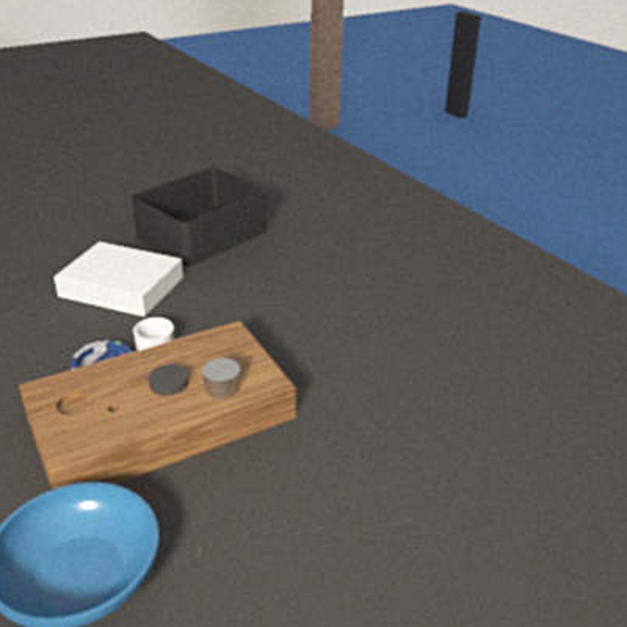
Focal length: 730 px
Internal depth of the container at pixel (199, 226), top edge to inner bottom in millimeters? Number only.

50

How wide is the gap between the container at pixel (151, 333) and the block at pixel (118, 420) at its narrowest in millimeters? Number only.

23

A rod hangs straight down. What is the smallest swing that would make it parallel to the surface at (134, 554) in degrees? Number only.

60

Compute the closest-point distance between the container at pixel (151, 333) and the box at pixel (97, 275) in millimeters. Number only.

36

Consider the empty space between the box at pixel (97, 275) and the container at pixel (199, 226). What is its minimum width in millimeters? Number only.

24

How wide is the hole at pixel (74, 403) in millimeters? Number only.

27

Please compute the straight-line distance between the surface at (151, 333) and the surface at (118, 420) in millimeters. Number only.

152

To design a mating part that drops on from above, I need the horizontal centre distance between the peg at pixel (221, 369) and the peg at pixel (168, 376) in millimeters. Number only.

43

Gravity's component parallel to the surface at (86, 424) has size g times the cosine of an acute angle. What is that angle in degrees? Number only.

89

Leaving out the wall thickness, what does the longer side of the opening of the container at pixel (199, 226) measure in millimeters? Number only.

120

